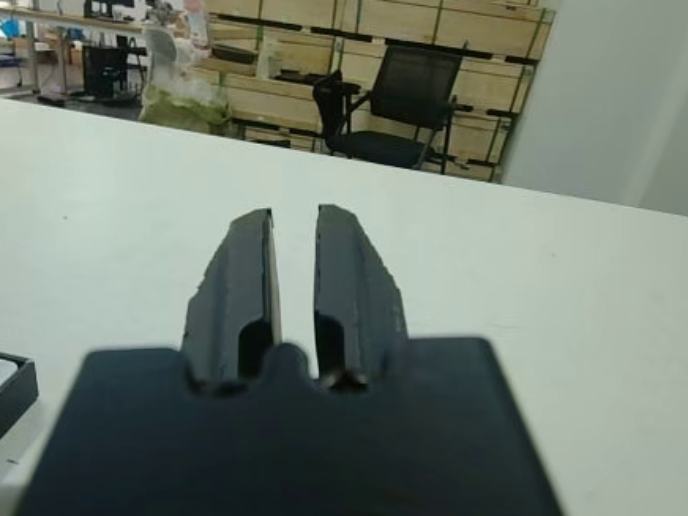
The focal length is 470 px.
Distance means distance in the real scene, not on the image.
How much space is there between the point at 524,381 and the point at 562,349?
0.057m

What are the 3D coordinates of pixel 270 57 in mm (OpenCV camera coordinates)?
(-470, -1290, 2931)

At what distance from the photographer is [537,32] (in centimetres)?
272.2

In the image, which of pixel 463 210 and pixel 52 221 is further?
pixel 463 210

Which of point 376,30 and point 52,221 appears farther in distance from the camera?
point 376,30

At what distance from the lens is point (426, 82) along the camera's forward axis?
2.482m

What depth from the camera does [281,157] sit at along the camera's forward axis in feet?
2.157

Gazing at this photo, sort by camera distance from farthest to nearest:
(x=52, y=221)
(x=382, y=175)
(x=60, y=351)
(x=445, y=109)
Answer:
(x=445, y=109)
(x=382, y=175)
(x=52, y=221)
(x=60, y=351)

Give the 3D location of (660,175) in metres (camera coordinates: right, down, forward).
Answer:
(1.625, -0.427, 2.555)

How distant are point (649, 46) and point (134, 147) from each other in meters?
2.678

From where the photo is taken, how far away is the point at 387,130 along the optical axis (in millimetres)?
2839

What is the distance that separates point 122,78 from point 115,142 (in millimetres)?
3410

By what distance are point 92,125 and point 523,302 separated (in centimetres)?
61.5

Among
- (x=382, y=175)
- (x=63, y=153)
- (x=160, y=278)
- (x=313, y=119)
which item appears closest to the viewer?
(x=160, y=278)

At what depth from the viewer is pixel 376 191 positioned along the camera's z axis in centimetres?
57.9

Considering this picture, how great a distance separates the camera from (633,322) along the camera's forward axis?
383 millimetres

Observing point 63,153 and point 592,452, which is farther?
point 63,153

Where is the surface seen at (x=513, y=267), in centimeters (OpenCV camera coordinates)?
(15.2, 0.8, 44.0)

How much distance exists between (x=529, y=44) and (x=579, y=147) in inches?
26.57

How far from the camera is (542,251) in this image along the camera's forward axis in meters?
0.487

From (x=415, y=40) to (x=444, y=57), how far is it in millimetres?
478

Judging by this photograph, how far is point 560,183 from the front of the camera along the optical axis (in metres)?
2.694

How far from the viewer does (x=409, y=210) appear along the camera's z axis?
533mm
